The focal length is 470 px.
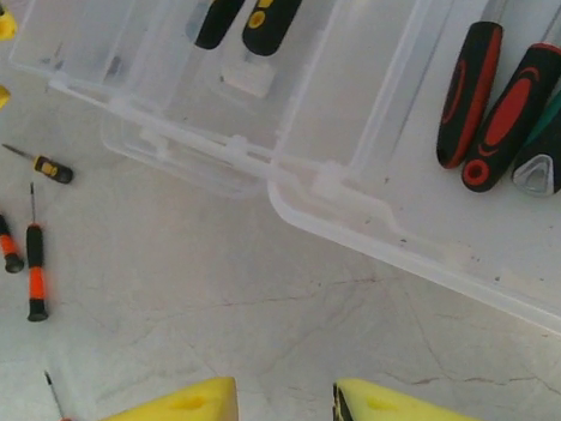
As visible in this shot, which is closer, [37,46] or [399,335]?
[399,335]

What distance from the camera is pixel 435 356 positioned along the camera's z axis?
0.698ft

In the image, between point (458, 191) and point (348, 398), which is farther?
point (458, 191)

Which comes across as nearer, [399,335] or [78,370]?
[399,335]

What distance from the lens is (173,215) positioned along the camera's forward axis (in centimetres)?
34.0

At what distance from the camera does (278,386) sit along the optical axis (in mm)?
256

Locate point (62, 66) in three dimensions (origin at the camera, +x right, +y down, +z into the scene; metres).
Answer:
(-0.101, -0.067, 0.219)

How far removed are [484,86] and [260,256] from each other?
0.495 feet

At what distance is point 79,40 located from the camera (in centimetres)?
22.2

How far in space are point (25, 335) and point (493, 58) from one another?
1.387ft

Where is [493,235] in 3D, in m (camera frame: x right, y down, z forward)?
(0.095, 0.011, 0.209)

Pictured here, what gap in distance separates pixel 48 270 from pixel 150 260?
0.138 m

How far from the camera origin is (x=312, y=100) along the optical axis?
8.16 inches

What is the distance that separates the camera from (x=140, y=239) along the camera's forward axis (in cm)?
35.4

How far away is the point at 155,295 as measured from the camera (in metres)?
0.331

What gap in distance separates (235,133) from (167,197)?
7.4 cm

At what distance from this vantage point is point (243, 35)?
20.7 cm

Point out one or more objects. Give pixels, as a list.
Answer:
- clear box [415,236]
